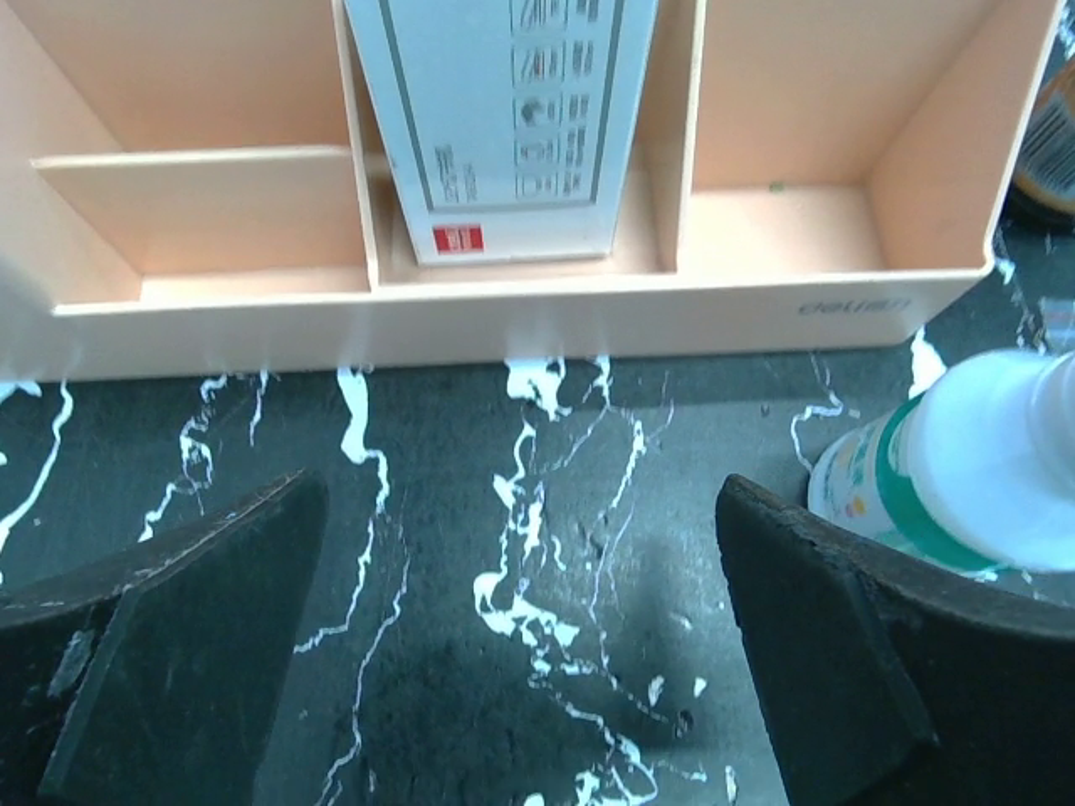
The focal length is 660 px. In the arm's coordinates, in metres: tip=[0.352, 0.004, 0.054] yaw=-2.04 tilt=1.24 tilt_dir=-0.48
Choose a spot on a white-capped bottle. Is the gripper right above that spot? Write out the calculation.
White-capped bottle: at (958, 479)
Spot straight below the gripper: (516, 527)
Error right in the image ≈ 0.086 m
Error up in the image ≈ -0.002 m
Image right, in the arm's axes = (cos(yaw), sin(yaw)) = (cos(-2.04), sin(-2.04)) = (-0.452, -0.892)
Image up, in the arm's axes = (-sin(yaw), cos(yaw)) = (0.892, -0.452)
Move = error right × image right + error up × image up = 0.086 × (-0.452, -0.892) + (-0.002) × (0.892, -0.452) = (-0.041, -0.076) m
Goal = tip + move = (0.352, 0.004) + (-0.041, -0.076) = (0.311, -0.072) m
Distance to move = √((-0.041)² + (-0.076)²) = 0.086 m
Lined up (within 0.02 m)? 0.086 ≥ 0.02, so no
